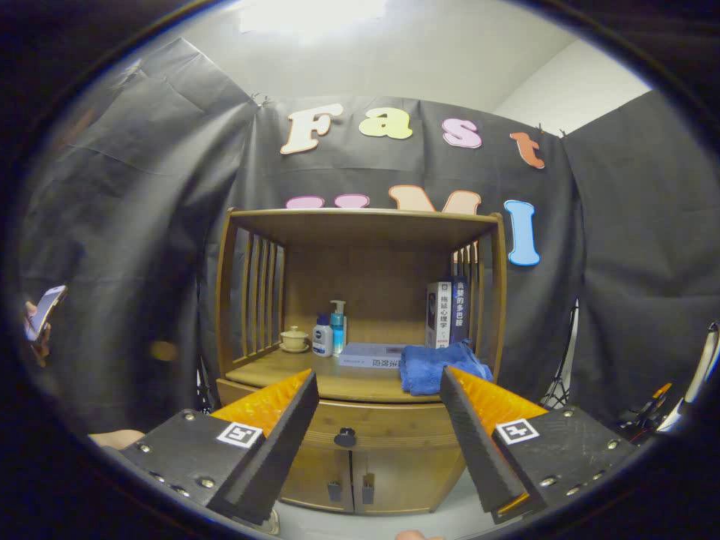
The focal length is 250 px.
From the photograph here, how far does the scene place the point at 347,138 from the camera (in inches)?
49.96

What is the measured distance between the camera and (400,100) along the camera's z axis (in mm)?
1333

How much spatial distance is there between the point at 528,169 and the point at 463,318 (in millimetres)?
1339

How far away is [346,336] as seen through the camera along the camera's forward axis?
2.871 feet

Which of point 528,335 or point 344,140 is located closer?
point 528,335

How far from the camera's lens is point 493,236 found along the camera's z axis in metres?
0.467

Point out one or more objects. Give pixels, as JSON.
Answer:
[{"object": "blue towel", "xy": [438, 367]}]

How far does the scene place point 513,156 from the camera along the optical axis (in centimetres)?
121.2

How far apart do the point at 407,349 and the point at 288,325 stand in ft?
1.637

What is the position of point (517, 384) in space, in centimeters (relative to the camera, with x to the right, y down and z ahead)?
(80.6, 68.1, 94.8)

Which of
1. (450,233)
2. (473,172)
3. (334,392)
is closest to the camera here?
(334,392)

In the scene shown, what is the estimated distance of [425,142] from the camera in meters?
1.257

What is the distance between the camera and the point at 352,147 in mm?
1256

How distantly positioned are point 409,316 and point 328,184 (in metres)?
0.872

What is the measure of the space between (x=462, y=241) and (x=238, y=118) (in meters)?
1.600

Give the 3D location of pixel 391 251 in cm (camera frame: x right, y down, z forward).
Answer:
(11.5, -7.7, 88.6)

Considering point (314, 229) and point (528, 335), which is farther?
point (528, 335)

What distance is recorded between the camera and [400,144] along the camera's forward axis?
125.5cm
